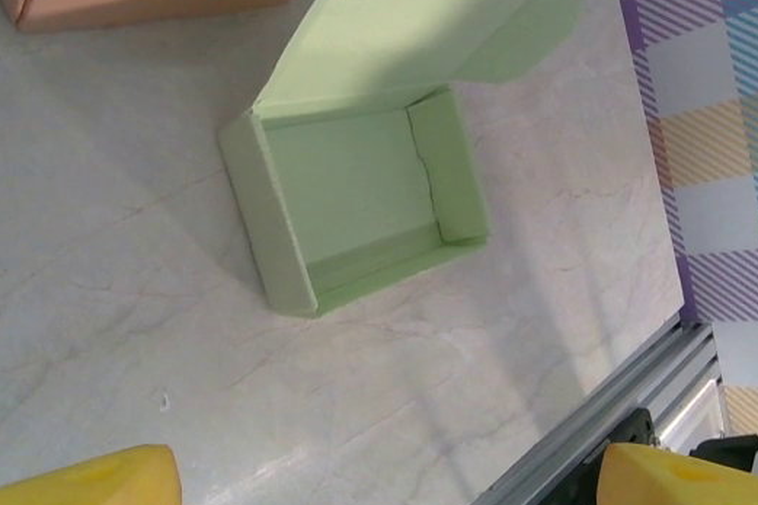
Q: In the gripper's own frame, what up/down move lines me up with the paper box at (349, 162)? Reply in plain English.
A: The TCP, moving up or down in the gripper's frame to center on the paper box at (349, 162), needs to go 3 centimeters down.
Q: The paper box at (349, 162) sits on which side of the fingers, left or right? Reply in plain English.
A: Measured against the claw, the paper box at (349, 162) lies left.
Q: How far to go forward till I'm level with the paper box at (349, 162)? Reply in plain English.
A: Ignoring sideways offset, the paper box at (349, 162) is ahead of the fingertips along the gripper's axis by 28 centimeters.
